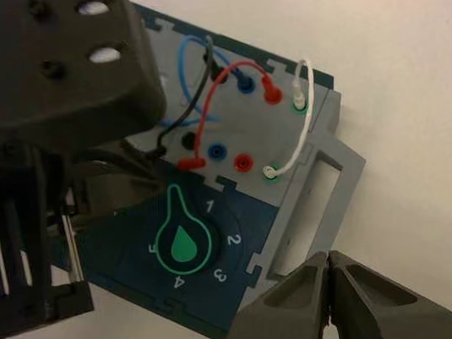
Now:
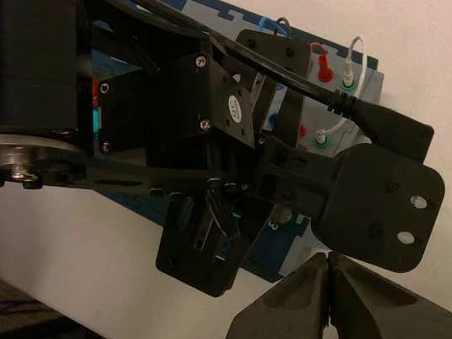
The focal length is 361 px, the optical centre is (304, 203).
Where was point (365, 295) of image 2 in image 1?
on the gripper
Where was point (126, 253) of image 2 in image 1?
hidden
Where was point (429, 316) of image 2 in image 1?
on the gripper
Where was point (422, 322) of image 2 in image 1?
on the gripper
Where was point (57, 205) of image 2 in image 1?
out of view
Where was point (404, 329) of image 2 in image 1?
on the gripper
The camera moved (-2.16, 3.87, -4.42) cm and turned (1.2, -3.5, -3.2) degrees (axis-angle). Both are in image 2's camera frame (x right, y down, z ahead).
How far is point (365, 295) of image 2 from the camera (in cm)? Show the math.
In image 1: it moves with the camera, so can't triangulate
Estimated depth ≈ 9.4 cm
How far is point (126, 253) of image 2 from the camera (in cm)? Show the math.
In image 1: hidden, so can't triangulate
Estimated depth ≈ 42.4 cm
